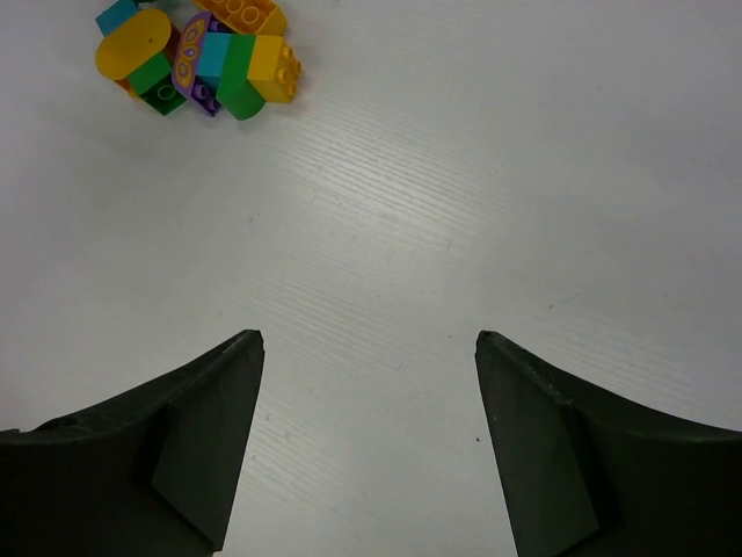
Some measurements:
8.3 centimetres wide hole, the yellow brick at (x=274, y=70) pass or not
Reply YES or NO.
YES
